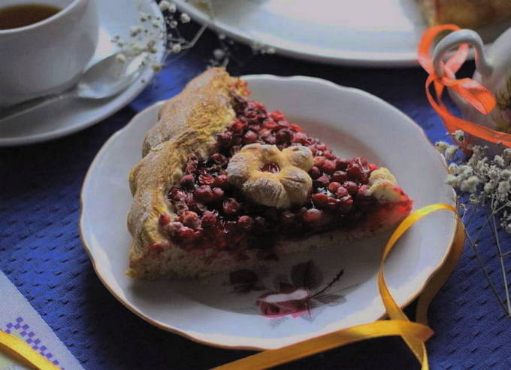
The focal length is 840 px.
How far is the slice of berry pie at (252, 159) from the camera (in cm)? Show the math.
Opposite edges: (130, 205), (411, 204)
Actual size: about 13.7 cm
Size in the image = sqrt((411 - 130)^2 + (205 - 204)^2) = 281 px
Depth = focal length * actual size / size in the image = 840 * 13.7 / 281 = 41.0 cm
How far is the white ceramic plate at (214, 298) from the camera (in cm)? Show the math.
Opposite edges: (79, 214), (454, 214)
Actual size: about 18.2 cm
Size in the image = 454 - 79 = 375 px
Depth = focal length * actual size / size in the image = 840 * 18.2 / 375 = 40.8 cm
